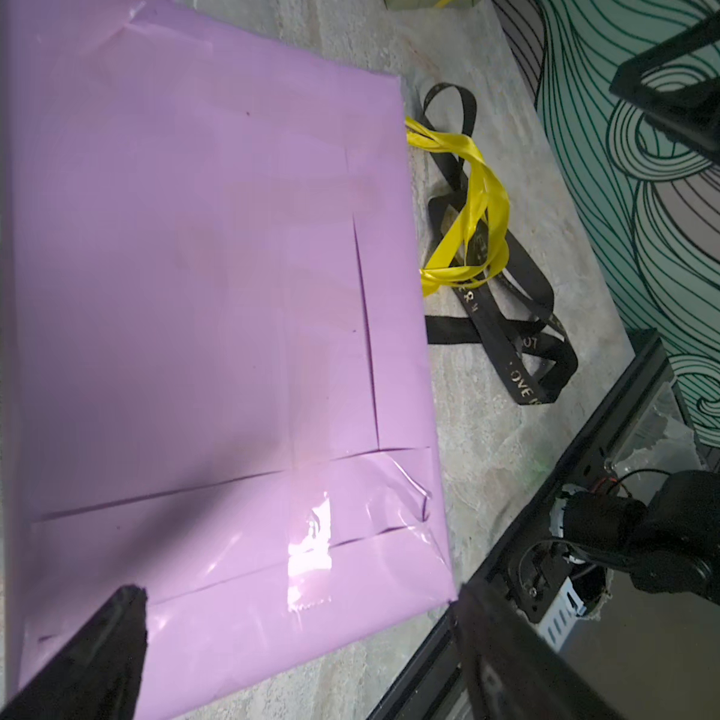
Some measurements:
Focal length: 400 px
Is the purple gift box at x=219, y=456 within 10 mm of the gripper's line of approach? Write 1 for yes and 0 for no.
0
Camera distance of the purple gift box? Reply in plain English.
The camera sees the purple gift box at a depth of 141 mm.
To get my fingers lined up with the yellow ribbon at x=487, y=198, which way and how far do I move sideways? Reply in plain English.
The side offset from the fingertips to the yellow ribbon at x=487, y=198 works out to 172 mm right.
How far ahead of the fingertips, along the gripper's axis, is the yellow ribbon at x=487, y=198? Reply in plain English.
The fingertips would draw level with the yellow ribbon at x=487, y=198 after a forward move of 338 mm.
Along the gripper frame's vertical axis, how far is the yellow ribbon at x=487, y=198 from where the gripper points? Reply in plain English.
Viewed through the wrist-mounted camera, the yellow ribbon at x=487, y=198 is displaced vertically from the gripper's boresight by 50 mm up.
